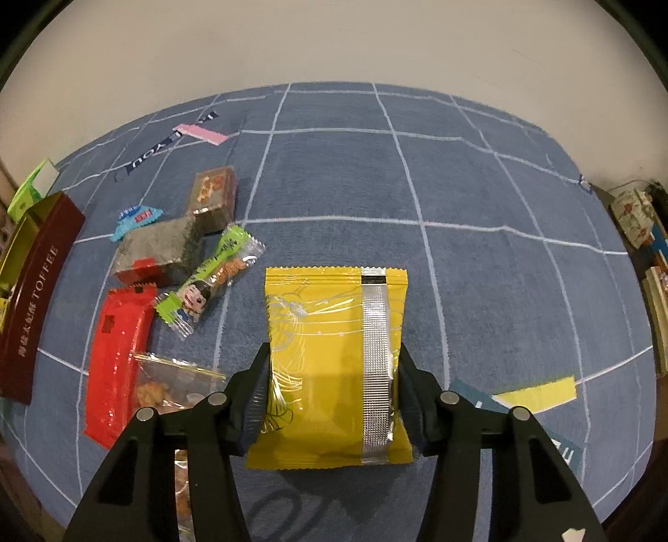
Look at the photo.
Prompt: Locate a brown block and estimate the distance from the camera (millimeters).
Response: (213, 196), 154 millimeters

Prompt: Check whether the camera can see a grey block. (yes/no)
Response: yes

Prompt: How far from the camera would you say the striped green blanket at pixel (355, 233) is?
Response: I don't see a striped green blanket.

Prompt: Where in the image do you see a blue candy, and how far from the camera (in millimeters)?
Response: (133, 219), 143 millimeters

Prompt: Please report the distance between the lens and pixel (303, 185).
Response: About 188 millimeters.

